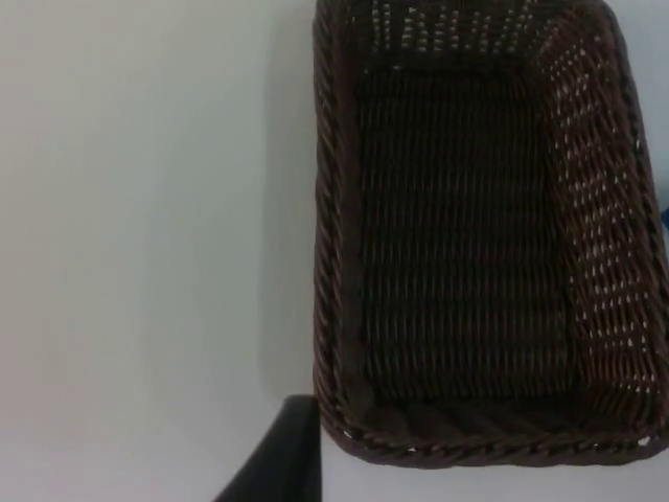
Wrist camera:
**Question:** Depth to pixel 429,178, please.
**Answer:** Depth: 42.1cm.

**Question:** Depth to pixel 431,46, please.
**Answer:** Depth: 43.7cm.

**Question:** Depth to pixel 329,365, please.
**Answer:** Depth: 32.1cm.

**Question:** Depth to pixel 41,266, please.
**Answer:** Depth: 37.0cm.

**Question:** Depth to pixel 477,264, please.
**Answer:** Depth: 40.3cm.

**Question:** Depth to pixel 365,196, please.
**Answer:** Depth: 41.1cm.

